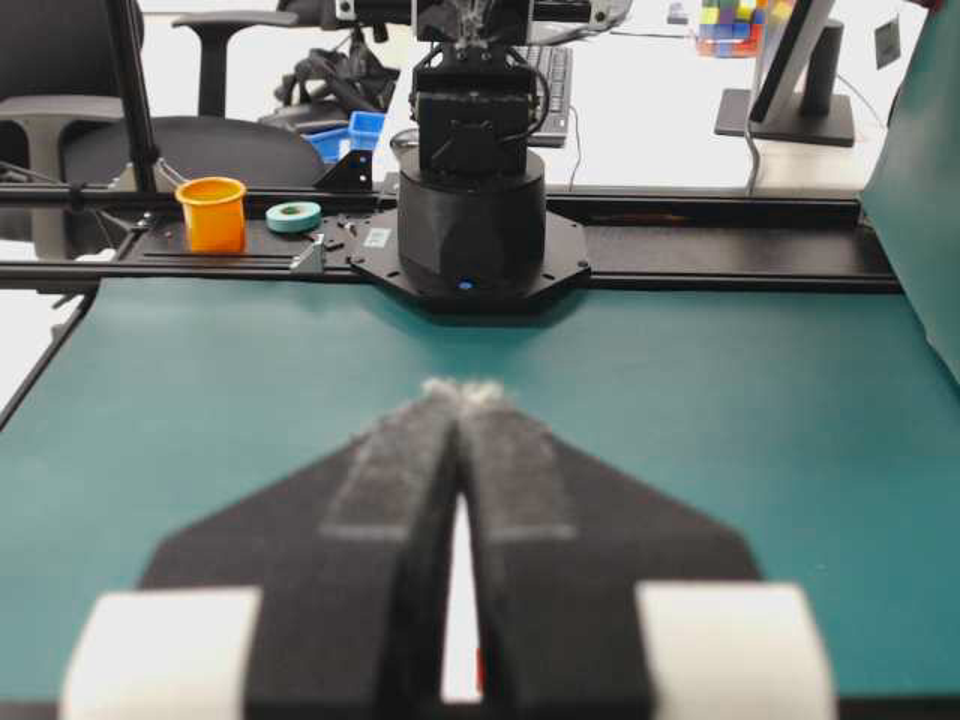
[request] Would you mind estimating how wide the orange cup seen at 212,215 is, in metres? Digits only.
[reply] 0.054
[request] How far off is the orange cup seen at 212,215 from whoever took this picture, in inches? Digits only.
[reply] 34.3
